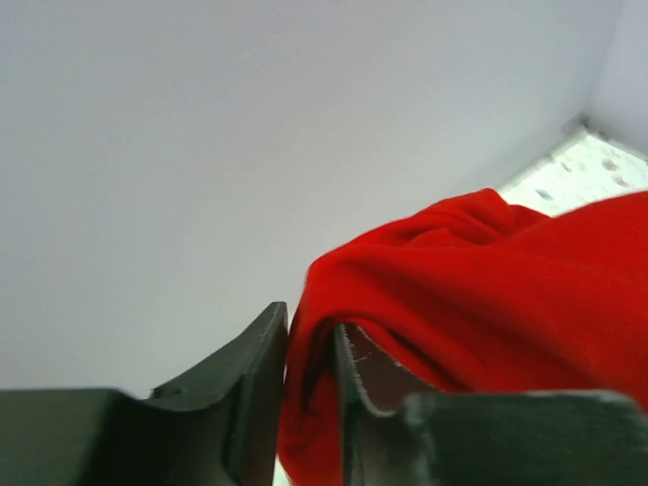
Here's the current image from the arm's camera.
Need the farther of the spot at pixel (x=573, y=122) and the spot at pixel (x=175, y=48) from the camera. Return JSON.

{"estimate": "spot at pixel (x=573, y=122)"}

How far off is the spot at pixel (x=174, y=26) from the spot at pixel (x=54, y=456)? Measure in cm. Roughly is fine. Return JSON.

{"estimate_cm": 33}

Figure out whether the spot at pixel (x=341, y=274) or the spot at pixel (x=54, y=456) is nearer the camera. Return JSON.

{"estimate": "spot at pixel (x=54, y=456)"}

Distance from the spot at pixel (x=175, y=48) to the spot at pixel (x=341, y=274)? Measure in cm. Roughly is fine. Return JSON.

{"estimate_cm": 25}

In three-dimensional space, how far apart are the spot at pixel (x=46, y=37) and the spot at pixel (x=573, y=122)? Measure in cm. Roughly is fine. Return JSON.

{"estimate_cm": 76}

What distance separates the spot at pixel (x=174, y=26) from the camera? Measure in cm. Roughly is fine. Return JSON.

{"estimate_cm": 29}

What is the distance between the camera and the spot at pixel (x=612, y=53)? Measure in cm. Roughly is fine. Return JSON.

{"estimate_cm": 63}

